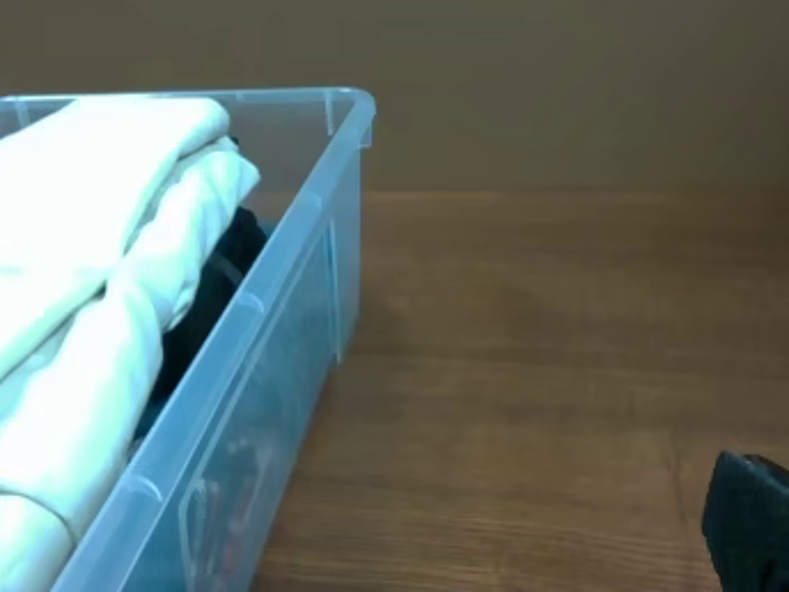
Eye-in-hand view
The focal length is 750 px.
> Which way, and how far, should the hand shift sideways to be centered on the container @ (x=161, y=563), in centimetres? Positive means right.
-5.0
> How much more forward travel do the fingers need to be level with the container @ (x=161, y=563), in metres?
0.055
